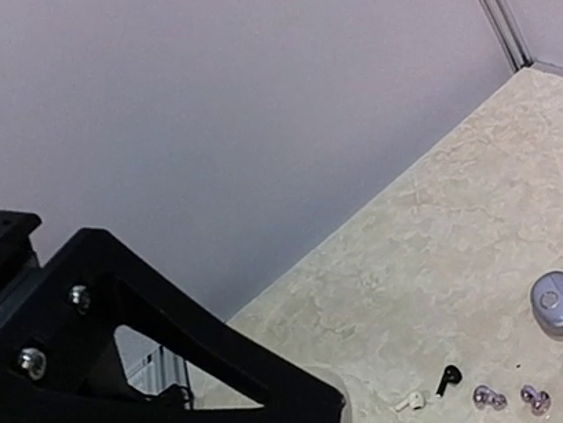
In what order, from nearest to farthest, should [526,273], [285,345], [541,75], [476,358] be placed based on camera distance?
[476,358], [526,273], [285,345], [541,75]

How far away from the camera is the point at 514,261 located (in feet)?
1.458

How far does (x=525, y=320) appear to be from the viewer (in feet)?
1.279

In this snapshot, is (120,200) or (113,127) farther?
(120,200)

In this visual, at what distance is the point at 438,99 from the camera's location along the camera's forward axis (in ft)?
2.284

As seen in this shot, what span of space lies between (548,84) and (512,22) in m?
0.127

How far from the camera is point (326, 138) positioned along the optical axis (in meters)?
0.674

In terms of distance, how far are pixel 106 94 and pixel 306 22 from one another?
0.278 meters

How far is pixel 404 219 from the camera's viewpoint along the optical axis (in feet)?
1.970

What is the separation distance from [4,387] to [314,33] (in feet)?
2.004

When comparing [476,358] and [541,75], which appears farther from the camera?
[541,75]

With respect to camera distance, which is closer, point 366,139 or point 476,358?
point 476,358

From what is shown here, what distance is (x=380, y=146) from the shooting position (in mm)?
703

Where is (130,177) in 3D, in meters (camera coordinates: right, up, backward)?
(-0.207, 0.049, -0.621)

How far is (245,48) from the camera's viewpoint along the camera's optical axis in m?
0.594

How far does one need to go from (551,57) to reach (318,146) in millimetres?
396

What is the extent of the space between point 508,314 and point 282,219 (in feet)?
1.246

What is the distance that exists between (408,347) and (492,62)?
50.2 cm

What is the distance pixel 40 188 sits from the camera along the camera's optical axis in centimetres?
59.0

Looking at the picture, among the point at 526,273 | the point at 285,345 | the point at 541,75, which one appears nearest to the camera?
the point at 526,273

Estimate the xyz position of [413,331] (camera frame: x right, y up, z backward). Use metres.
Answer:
(0.139, -0.123, -0.468)

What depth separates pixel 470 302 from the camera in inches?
17.59

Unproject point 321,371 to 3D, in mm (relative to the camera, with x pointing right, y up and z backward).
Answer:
(45, -173, -491)
